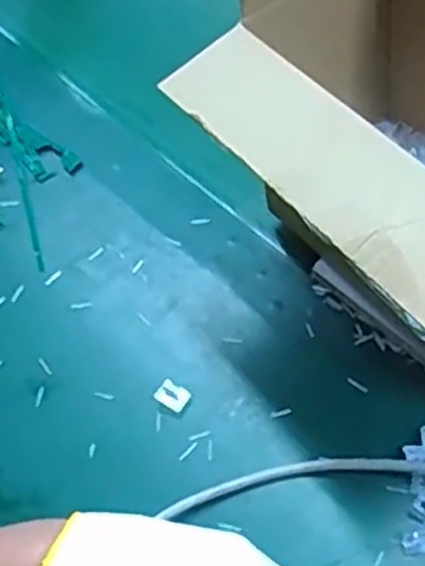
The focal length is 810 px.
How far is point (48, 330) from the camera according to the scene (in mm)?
585

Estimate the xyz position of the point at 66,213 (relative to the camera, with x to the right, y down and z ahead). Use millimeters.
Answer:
(-110, -52, 641)

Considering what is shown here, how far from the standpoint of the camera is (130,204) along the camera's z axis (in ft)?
2.08

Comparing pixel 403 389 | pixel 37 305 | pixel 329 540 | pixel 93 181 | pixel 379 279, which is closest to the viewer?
pixel 379 279

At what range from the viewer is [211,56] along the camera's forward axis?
1.572 ft

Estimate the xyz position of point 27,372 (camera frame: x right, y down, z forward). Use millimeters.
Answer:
(-125, 62, 569)

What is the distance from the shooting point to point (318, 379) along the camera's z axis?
53.8 centimetres

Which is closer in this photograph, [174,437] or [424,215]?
[424,215]

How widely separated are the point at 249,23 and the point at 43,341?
256 mm

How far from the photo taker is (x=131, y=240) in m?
0.61

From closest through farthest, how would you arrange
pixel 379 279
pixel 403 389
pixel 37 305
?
pixel 379 279, pixel 403 389, pixel 37 305

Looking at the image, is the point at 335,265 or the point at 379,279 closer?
the point at 379,279

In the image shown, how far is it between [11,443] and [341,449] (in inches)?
8.42

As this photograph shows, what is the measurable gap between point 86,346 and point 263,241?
150 millimetres

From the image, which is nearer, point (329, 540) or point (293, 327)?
point (329, 540)

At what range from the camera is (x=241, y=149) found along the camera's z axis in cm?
43.4

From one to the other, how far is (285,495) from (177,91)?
25.1cm

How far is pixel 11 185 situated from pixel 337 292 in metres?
0.27

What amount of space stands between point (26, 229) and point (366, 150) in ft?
1.03

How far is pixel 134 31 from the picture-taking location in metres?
0.80

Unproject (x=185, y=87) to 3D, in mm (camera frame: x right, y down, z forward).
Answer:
(-14, -110, 469)

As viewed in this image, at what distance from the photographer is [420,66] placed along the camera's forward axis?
57.1cm

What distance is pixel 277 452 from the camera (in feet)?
1.69
